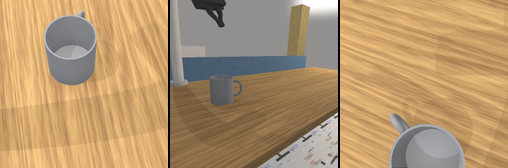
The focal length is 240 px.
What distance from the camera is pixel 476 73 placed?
1.331 ft

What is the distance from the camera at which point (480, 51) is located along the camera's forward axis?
1.356 ft

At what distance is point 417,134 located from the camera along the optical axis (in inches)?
15.40

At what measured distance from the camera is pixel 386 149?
0.395m

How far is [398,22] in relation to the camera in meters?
0.441

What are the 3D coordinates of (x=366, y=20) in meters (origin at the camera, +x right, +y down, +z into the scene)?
(-0.107, -0.118, 0.450)

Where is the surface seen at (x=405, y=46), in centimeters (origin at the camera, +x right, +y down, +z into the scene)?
(-3.3, -6.5, 43.0)

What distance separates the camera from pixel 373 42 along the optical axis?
43.9cm

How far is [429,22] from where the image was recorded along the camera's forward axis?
43.4 centimetres

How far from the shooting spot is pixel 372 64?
0.430 m

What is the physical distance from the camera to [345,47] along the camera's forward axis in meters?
0.443

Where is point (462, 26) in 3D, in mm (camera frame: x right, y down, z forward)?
(65, -99, 426)
